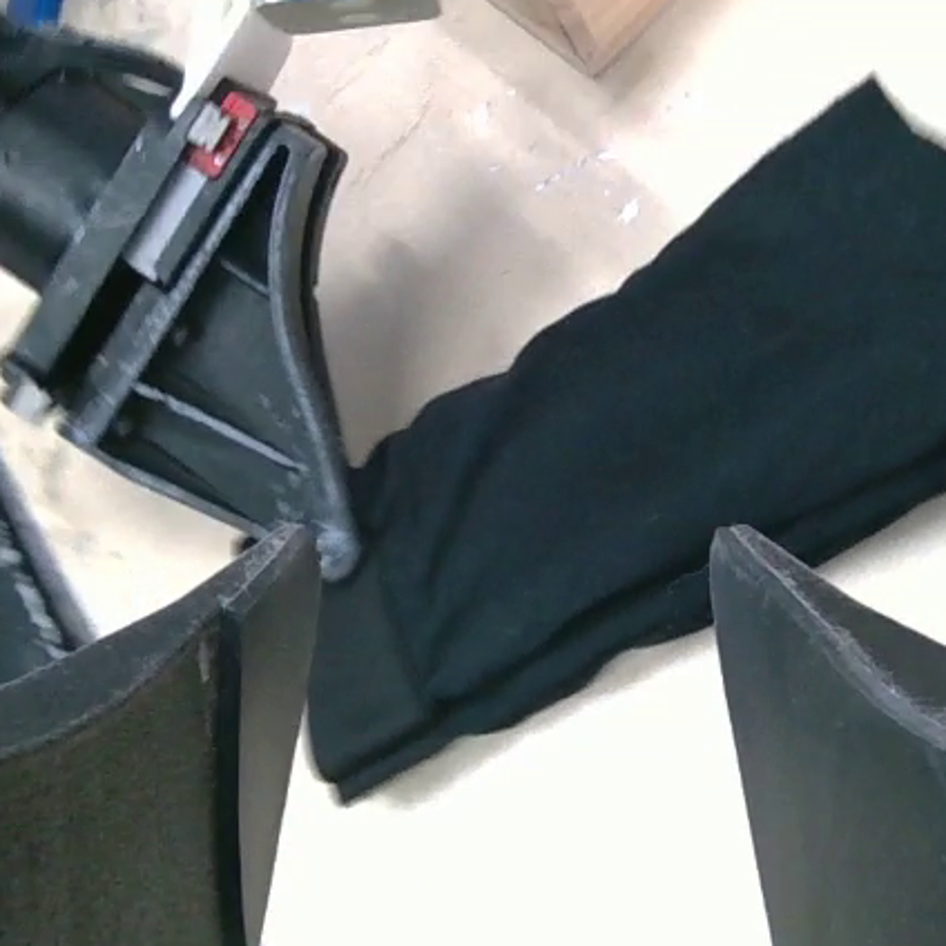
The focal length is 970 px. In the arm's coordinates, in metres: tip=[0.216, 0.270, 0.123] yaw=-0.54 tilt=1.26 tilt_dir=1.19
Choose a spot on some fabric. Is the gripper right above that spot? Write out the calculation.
Fabric: pixel (837, 351)
Where the gripper would land: (723, 634)
Error right in the picture ≈ 0.038 m
Error up in the picture ≈ 0.065 m
Picture right, in the arm's axes = (cos(yaw), sin(yaw)) = (cos(-0.54), sin(-0.54)) = (0.858, -0.514)
Picture up, in the arm's axes = (-sin(yaw), cos(yaw)) = (0.514, 0.858)
Move = error right × picture right + error up × picture up = 0.038 × (0.858, -0.514) + 0.065 × (0.514, 0.858) = (0.066, 0.036) m
Goal = tip + move = (0.216, 0.270) + (0.066, 0.036) = (0.282, 0.306) m
Length of the move = √(0.066² + 0.036²) = 0.075 m
Lined up (within 0.02 m)? 0.075 ≥ 0.02, so no
